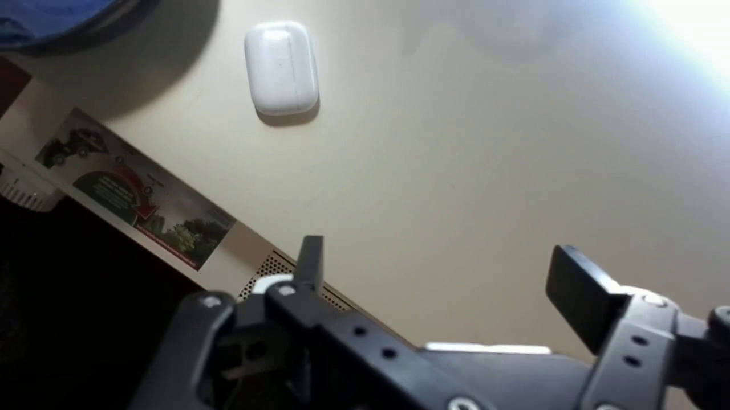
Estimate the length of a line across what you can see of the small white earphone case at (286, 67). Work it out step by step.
Physical span ≈ 5.4 cm
Endpoints: (247, 72), (315, 64)
Span in pixels = √((315 − 247)² + (72 − 64)²) = 68 px
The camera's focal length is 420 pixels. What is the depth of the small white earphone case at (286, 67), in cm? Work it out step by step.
Depth = focal length × physical span / span in pixels = 420 × 5.4 / 68 = 33.4 cm
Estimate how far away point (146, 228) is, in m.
0.445
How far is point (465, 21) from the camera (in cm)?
35.9
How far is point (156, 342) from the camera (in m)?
1.076
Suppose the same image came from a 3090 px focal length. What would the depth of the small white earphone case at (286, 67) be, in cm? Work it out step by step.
Depth = focal length × physical span / span in pixels = 3090 × 5.4 / 68 = 245.4 cm
